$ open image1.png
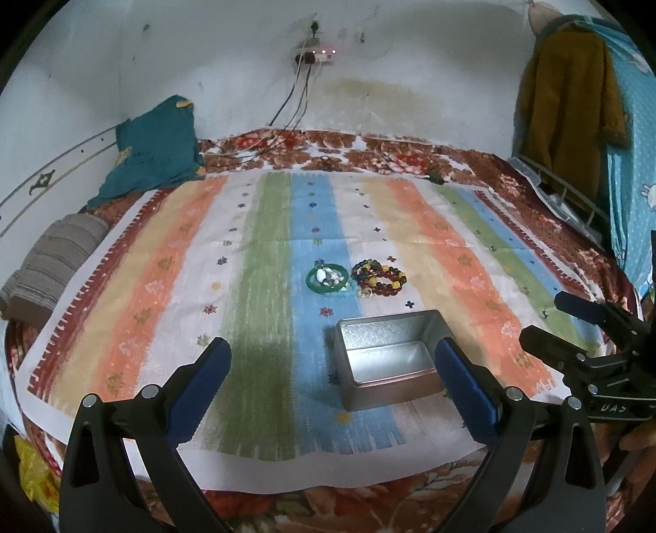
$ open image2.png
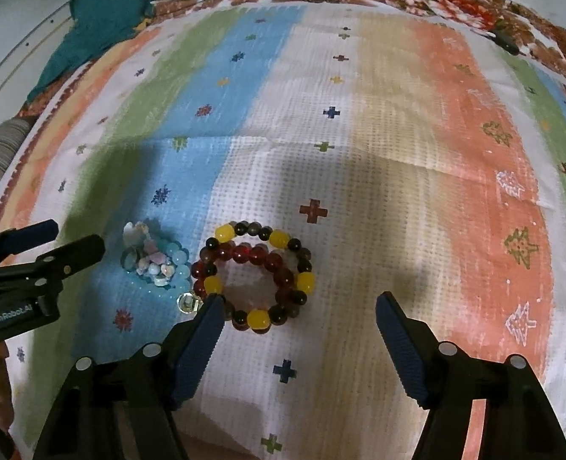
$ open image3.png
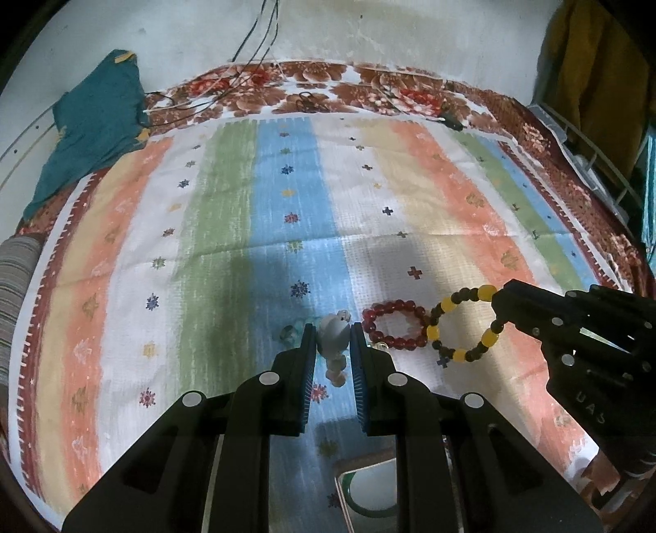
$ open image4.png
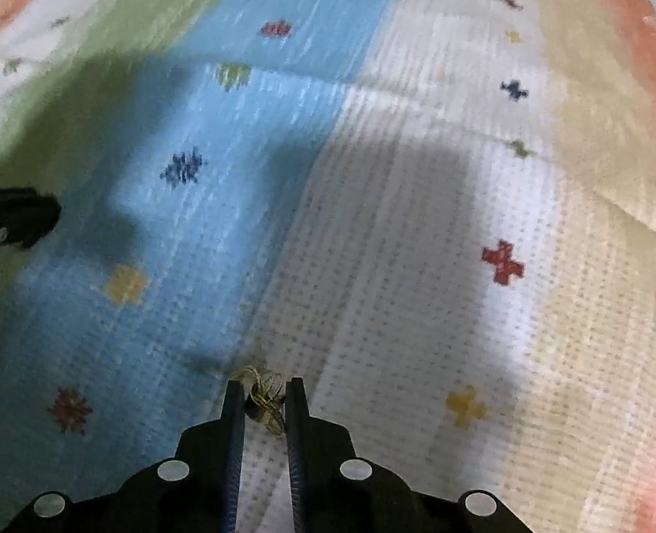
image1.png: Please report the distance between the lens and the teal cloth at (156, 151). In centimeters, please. 70.8
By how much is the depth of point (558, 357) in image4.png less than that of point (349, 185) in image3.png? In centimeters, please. 25.1
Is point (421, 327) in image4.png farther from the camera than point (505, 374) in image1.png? No
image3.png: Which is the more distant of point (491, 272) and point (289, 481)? point (491, 272)
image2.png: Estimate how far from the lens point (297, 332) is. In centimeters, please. 16.1
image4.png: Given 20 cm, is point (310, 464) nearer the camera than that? Yes
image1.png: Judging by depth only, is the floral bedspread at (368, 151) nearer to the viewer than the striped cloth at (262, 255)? No
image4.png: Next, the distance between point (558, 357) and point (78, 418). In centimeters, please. 19.4
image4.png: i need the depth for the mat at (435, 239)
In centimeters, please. 15.4
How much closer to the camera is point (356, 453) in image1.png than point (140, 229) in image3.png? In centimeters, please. 10.0
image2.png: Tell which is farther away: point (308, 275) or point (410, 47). point (410, 47)
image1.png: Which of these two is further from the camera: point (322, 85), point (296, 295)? point (322, 85)
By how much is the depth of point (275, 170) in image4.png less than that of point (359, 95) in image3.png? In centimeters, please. 44.0
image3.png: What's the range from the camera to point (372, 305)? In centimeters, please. 28.0
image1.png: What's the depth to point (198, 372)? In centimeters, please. 8.0
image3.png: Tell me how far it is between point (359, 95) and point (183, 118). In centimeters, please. 50.6
